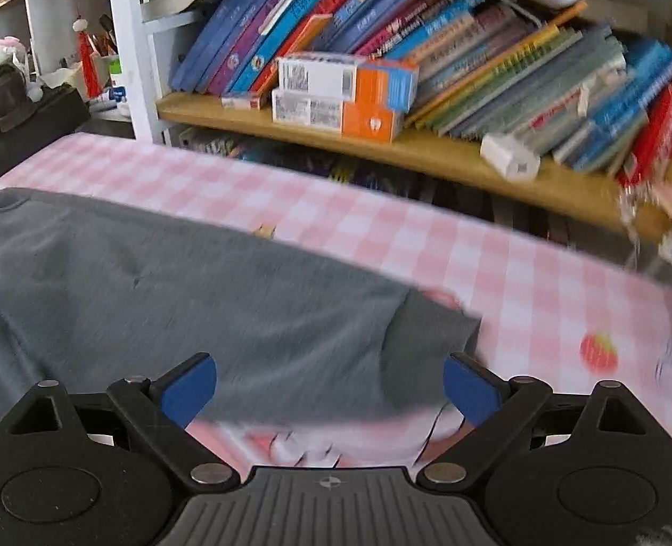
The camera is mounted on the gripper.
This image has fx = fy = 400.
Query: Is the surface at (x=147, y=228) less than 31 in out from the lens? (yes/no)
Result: Yes.
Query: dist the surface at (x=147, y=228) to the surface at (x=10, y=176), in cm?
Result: 36.5 cm.
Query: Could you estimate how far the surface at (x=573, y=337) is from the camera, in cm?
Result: 27.1 cm.
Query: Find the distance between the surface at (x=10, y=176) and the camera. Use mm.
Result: 451 mm.
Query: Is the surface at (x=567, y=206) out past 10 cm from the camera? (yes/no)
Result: Yes.
